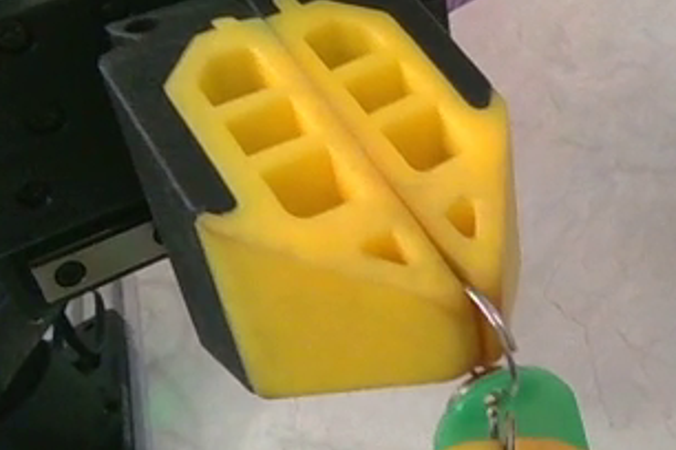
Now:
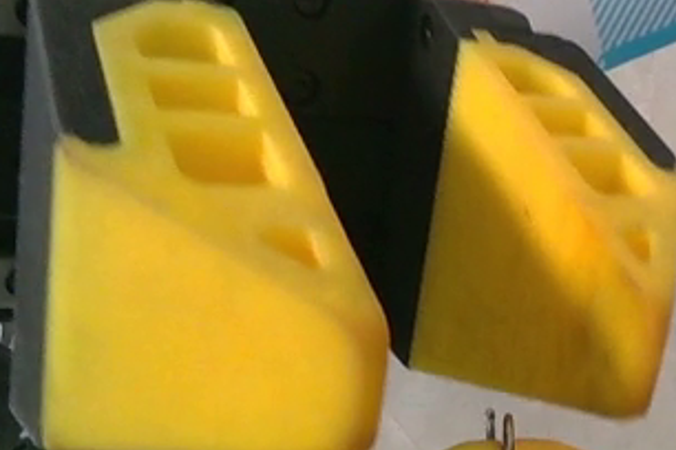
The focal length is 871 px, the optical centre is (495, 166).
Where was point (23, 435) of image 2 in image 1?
[50, 322]
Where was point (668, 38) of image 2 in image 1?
out of view
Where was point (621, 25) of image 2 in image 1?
out of view
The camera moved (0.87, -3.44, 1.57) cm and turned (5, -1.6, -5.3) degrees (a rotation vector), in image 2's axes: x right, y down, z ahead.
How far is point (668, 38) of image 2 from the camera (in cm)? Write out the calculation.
In image 1: out of view, so can't triangulate
Depth ≈ 81.7 cm
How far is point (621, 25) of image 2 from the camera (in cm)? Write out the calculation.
In image 1: out of view, so can't triangulate
Depth ≈ 79.3 cm
